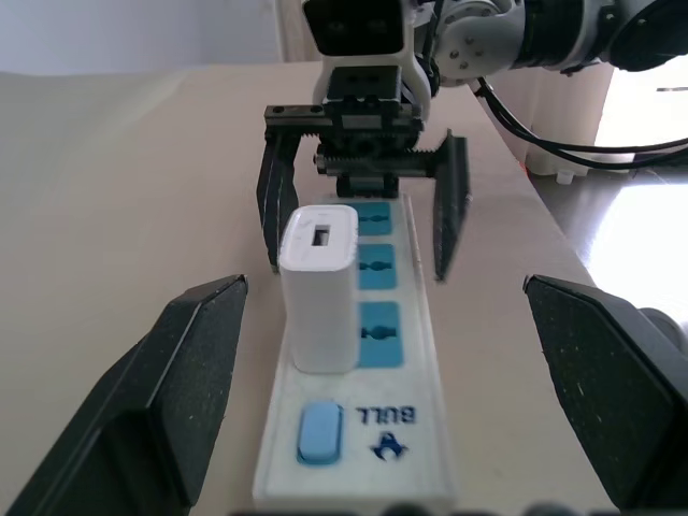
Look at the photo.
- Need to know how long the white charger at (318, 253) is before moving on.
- about 2.2 in
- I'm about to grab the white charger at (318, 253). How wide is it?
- about 0.8 in
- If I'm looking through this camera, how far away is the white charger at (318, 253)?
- about 4.9 in
